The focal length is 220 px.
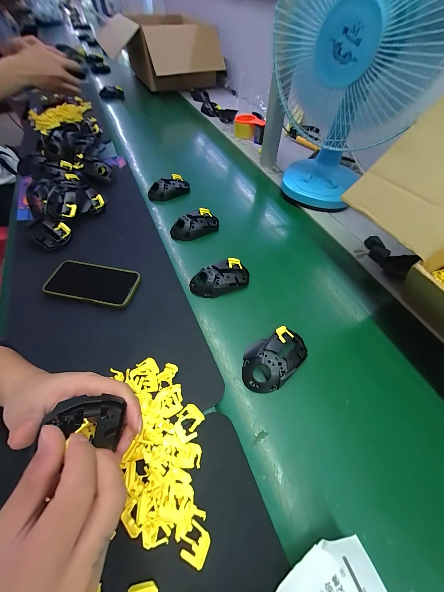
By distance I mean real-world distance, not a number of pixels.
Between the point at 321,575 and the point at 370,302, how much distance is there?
1.389ft

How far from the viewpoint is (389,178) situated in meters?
0.333

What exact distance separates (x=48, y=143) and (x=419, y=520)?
3.624 ft

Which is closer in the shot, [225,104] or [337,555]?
[337,555]

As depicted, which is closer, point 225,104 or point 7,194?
point 7,194

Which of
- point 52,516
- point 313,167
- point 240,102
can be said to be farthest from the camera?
point 240,102

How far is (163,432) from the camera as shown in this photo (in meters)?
0.275

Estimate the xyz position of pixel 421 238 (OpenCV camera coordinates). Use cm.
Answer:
(26.2, -7.6, 28.3)

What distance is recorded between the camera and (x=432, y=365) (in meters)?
0.431

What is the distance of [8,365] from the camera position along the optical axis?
24.3 centimetres

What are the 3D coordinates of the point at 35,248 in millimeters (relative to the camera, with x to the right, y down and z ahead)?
(-390, -99, 451)

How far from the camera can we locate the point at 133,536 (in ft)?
0.746

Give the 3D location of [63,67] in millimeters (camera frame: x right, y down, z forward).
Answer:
(-427, -617, 581)

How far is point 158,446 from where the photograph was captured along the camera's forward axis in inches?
10.70

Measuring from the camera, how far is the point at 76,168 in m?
0.578

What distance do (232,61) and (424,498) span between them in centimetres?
156.6

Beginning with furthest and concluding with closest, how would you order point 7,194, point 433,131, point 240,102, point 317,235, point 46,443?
point 240,102 > point 7,194 > point 317,235 > point 433,131 > point 46,443

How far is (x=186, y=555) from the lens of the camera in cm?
22.3

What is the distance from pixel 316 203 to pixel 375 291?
0.872ft

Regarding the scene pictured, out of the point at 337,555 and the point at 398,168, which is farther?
the point at 398,168

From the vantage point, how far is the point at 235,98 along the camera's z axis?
3.445 ft

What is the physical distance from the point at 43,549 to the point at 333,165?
82.2 centimetres

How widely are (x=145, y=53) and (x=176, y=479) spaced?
4.679 feet
